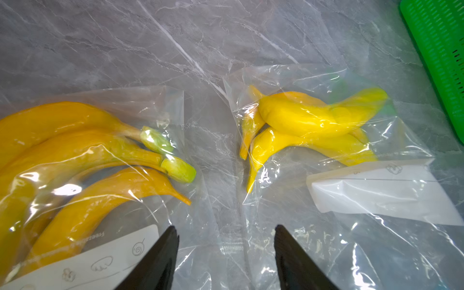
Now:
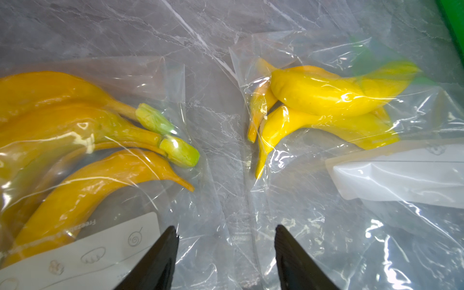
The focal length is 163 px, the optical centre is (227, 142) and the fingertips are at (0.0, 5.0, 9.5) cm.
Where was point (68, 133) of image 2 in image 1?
[83, 156]
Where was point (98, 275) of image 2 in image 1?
[105, 281]
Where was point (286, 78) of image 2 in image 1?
[272, 105]
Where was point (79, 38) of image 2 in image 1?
[90, 66]
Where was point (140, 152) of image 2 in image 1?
[143, 170]
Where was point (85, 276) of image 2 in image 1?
[94, 283]
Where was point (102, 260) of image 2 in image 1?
[109, 268]
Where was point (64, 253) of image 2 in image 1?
[76, 262]
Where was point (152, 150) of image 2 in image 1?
[154, 168]
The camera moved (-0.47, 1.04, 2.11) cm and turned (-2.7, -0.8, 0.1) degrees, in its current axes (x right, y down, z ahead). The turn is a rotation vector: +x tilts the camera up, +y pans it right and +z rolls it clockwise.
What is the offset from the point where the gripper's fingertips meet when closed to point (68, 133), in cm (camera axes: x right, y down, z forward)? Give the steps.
Same point in image 1: (83, 156)
Lens distortion: small
Corrected for the turn = (83, 156) rotated by (2.7, 0.8, -0.1) degrees = (87, 148)
Shift in x = 87 - 68 = 19 px
Pixels from centre = 87 - 227 = -140 px
Depth = (focal length × move right - pixels from centre × move ahead) / shift = (163 × (-0.47) - (-140) × 2.11) / 19 = (-76.61 - (-295.4)) / 19 = 218.79 / 19 = 11.5 cm
Right of the camera = (x - centre x) × depth / focal length = (68 - 227) × 11.5 / 163 = -11.2 cm
Down from the camera = (y - centre y) × depth / focal length = (133 - 142) × 11.5 / 163 = -0.6 cm
Offset = (right, down, depth) - fingertips = (-11.2, -0.6, 11.5) - (0.0, 5.0, 9.5) = (-11.2, -5.6, 2.0) cm
Is that point where the fingertips would close? no
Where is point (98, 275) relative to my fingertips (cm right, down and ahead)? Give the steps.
Same point in image 1: (105, 281)
Lens distortion: small
Corrected for the turn = (105, 281) rotated by (2.7, 0.8, -0.1) degrees = (113, 267)
Shift in x = 113 - 98 = 15 px
Pixels from centre = 113 - 227 = -114 px
Depth = (focal length × move right - pixels from centre × move ahead) / shift = (163 × (-0.47) - (-114) × 2.11) / 15 = (-76.61 - (-240.54)) / 15 = 163.93 / 15 = 10.9 cm
Right of the camera ≈ -8.6 cm
Down from the camera ≈ 8.4 cm
Offset = (right, down, depth) - fingertips = (-8.6, 8.4, 10.9) - (0.0, 5.0, 9.5) = (-8.6, 3.4, 1.4) cm
Is that point where the fingertips would close? no
